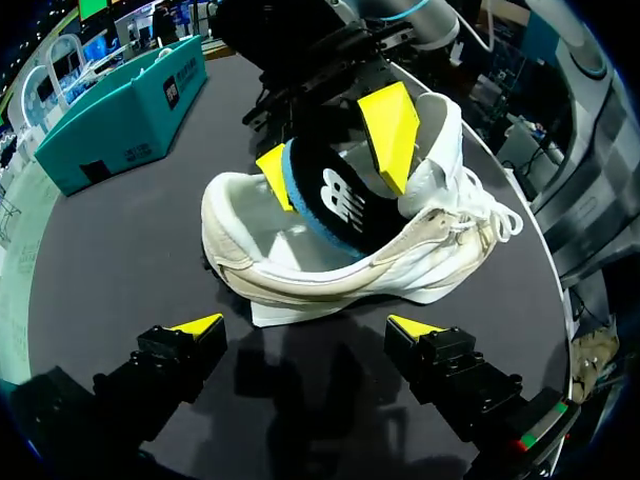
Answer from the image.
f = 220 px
Input: Give an estimate of the distance between the surface at (172,281) and the surface at (427,72). No need to be exact.
Output: 3034mm
Input: What's the distance to the surface at (276,300) from the camera position? No need to be exact.
Output: 130mm
Input: Please compare the surface at (278,327) and the surface at (418,239) and say which is nearer to the camera.
Output: the surface at (418,239)
Input: Please report the distance between the lens and the surface at (172,281). No need to be exact.
Output: 183mm
Input: Which one's nearer, the surface at (427,72) or the surface at (150,101)?
Output: the surface at (150,101)
